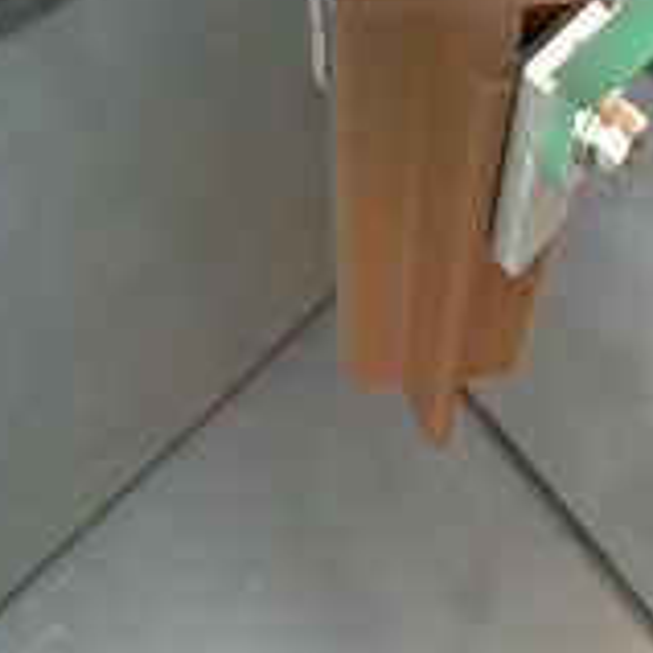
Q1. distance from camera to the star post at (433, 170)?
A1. approximately 0.132 m

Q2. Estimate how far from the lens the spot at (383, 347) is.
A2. approximately 0.179 m

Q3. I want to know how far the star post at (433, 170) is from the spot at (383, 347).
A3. approximately 0.055 m

